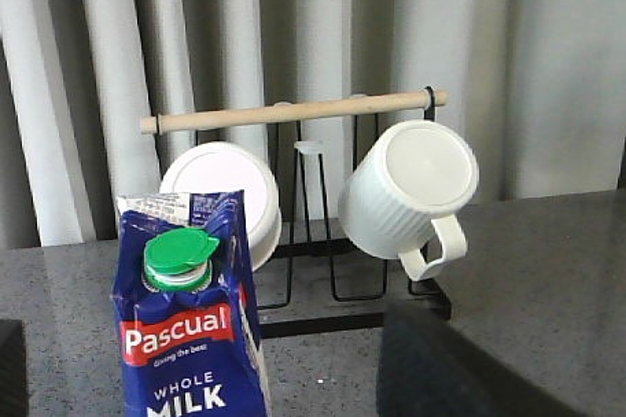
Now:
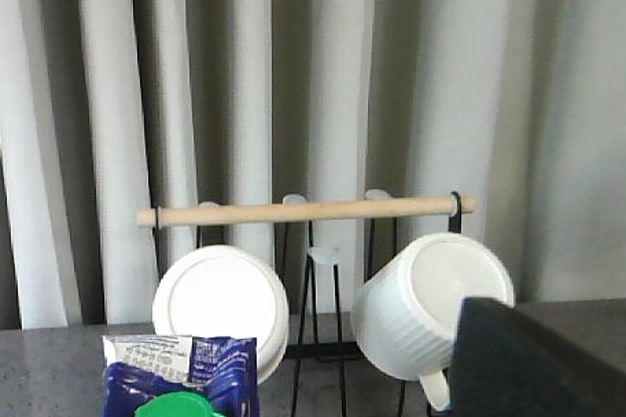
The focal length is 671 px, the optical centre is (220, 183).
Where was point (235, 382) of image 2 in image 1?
[226, 220]
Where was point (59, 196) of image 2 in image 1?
[67, 121]
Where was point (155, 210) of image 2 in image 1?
[156, 117]
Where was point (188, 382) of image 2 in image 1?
[189, 225]
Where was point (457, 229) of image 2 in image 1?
[430, 119]
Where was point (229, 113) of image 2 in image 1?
[220, 31]
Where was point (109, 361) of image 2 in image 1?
[121, 215]
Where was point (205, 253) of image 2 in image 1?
[202, 149]
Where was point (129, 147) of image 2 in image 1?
[129, 69]
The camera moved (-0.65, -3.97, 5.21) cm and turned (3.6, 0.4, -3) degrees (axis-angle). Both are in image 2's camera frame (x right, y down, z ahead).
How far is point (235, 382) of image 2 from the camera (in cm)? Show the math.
Same point in image 1: (226, 220)
Lens distortion: small
With the camera's turn undone = (226, 220) rotated by (-3.6, -0.4, 3) degrees = (218, 263)
Shift in y = 263 − 382 = -119 px
Pixels from centre = 263 − 183 = 80 px
Depth = (focal length × move down − pixels from centre × move ahead) ÷ shift = (671 × (-3.97) − 80 × 5.21) ÷ (-119) = (-2663.87 − 416.8) ÷ (-119) = -3080.67 ÷ (-119) = 25.9 cm
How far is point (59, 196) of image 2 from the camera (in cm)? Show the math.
Same point in image 1: (67, 121)
Lens distortion: small
With the camera's turn undone = (67, 121) rotated by (-3.6, -0.4, 3) degrees = (65, 155)
Shift in y = 155 − 196 = -41 px
Pixels from centre = 155 − 183 = -28 px
Depth = (focal length × move down − pixels from centre × move ahead) ÷ shift = (671 × (-3.97) − (-28) × 5.21) ÷ (-41) = (-2663.87 − (-145.88)) ÷ (-41) = -2517.99 ÷ (-41) = 61.4 cm
